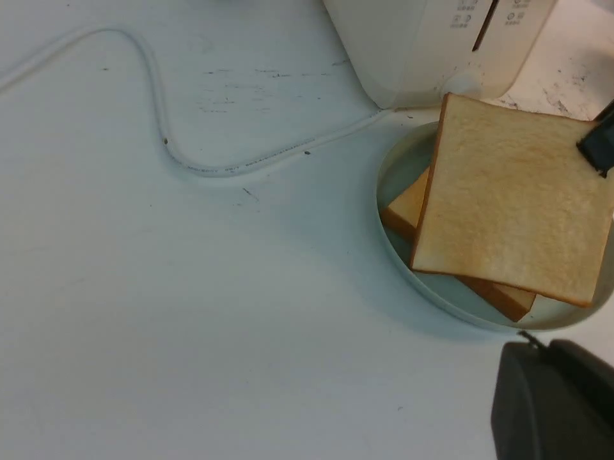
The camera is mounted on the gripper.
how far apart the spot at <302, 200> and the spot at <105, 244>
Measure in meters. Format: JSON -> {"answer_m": 0.136}
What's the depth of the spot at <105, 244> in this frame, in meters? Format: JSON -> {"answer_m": 0.365}
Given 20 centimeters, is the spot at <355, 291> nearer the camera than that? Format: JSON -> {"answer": false}
